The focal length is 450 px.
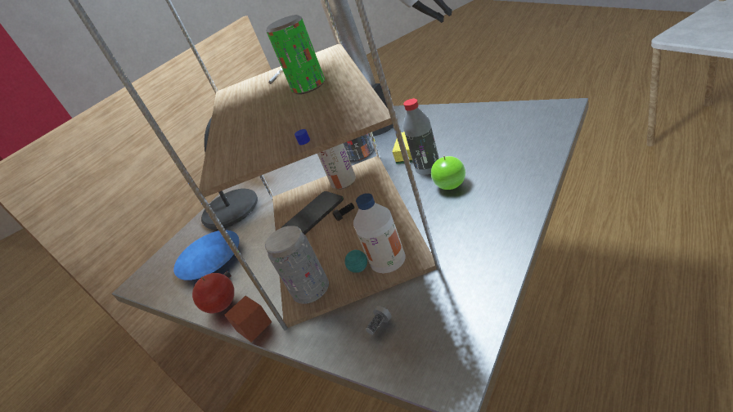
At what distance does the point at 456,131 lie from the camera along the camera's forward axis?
1.178 metres

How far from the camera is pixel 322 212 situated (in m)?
1.039

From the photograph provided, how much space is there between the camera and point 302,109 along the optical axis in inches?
30.19

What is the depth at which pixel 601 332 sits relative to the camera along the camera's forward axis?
4.427 feet

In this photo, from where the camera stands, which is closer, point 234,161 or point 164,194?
point 234,161

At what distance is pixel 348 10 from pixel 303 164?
1.392ft

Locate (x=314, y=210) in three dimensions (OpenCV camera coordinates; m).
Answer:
(-0.121, 0.010, 1.055)

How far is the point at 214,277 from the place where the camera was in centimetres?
88.1

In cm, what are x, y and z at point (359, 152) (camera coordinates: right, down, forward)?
(-1.8, -14.1, 119.3)

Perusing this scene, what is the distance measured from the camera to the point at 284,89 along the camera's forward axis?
2.882 feet

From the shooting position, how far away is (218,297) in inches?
34.02

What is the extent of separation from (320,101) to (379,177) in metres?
0.360

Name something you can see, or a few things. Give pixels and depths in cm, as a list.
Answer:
- block (248, 318): 79.6 cm
- plate (204, 256): 106.9 cm
- bolt (343, 211): 100.3 cm
- can (337, 167): 106.6 cm

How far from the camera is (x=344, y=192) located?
109.3 centimetres

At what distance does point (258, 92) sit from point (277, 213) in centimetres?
31.5

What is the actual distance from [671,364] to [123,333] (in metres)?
2.065

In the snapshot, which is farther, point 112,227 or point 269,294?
point 112,227

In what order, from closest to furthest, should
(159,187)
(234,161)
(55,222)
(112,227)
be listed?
(234,161) → (55,222) → (112,227) → (159,187)
